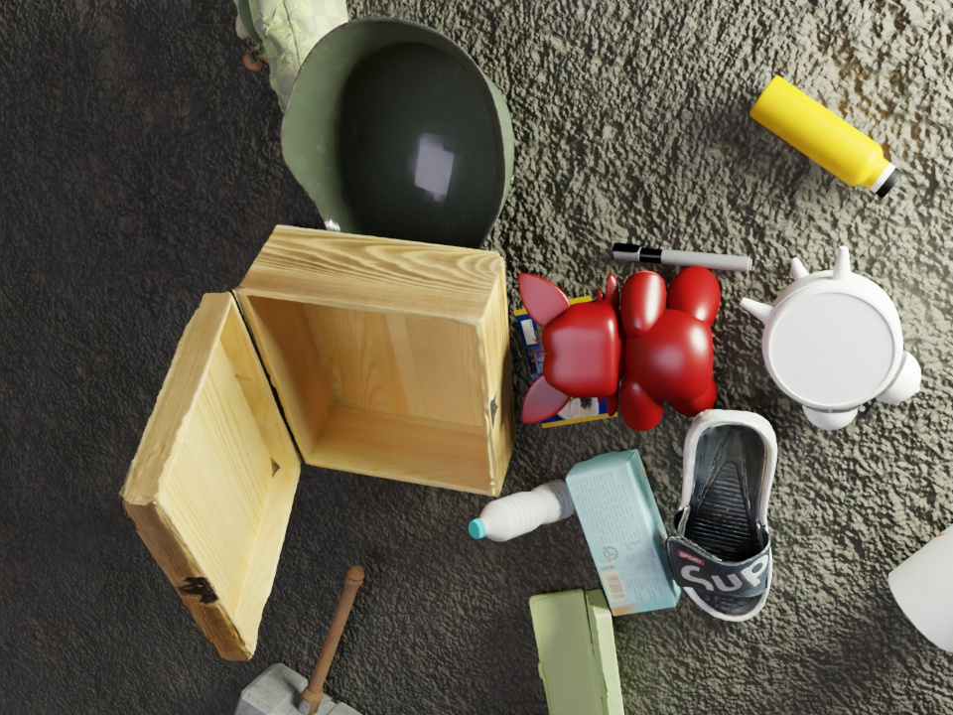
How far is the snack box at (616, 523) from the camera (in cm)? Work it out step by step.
Edge pixels: (599, 454), (652, 611)
True size ≈ 18.1 cm
Size in the image = √((652 - 599)² + (611 - 454)²) = 166 px
Focal length ≈ 910 px
Distance = focal length × true size / size in the image = 910 × 18.1 / 166 = 99.2 cm
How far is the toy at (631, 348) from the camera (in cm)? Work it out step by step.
Edge pixels: (520, 298), (720, 298)
True size ≈ 19.8 cm
Size in the image = 720 - 520 = 200 px
Distance = focal length × true size / size in the image = 910 × 19.8 / 200 = 90.1 cm
